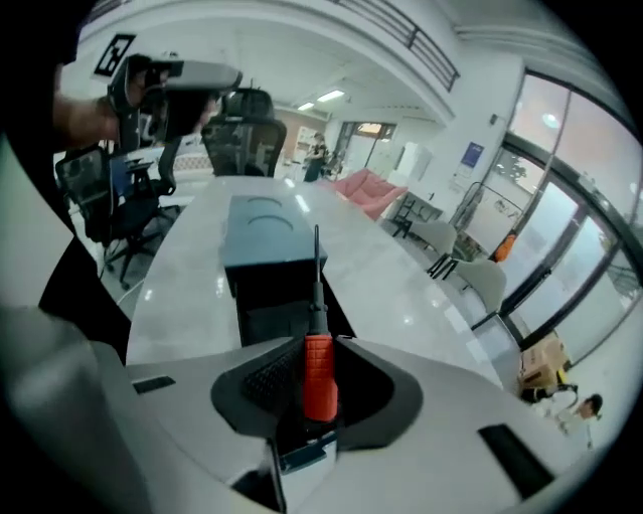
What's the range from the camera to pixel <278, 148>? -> About 71.9 cm.
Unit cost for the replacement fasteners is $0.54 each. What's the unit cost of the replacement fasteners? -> The replacement fasteners cost $0.54 each.
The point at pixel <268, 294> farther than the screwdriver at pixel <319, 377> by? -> About 14.9 cm.
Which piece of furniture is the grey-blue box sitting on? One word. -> Table
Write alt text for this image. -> A wrist-camera view of a red-handled tool at a gripper over a white table in a bright, open room.
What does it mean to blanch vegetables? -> Boil briefly, then chill in ice water.
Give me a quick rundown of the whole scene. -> It's a fisheye view of a bright indoor space with a long white table and a gripper in the foreground. There are office chairs on the left, a pink sofa and pale chairs further back, and tall glass doors on the right. A couple of people are visible in the background and off to the side.
